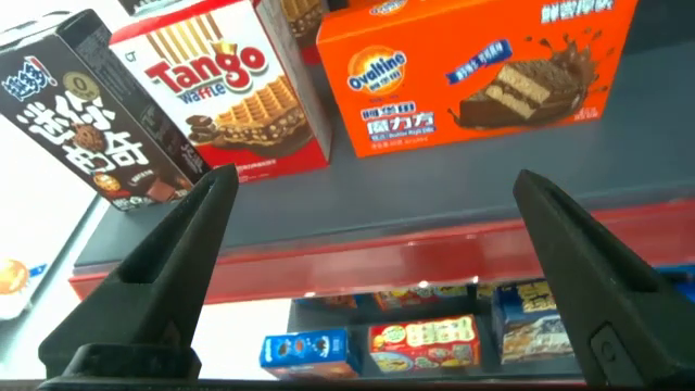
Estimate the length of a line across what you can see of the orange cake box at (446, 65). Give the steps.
Actual span ~ 17.1 cm
Opposite edges: (331, 84), (626, 37)
Apparent span = sqrt((626 - 331)**2 + (84 - 37)**2) = 299 px
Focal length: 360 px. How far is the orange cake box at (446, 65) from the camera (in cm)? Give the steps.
Distance from the camera = focal length * actual span / apparent span = 360 * 17.1 / 299 = 20.6 cm
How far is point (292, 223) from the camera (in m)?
0.258
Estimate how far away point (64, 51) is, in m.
0.210
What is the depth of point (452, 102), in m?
0.236
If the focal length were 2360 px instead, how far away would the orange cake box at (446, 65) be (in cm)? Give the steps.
Distance from the camera = focal length * actual span / apparent span = 2360 * 17.1 / 299 = 135.0 cm
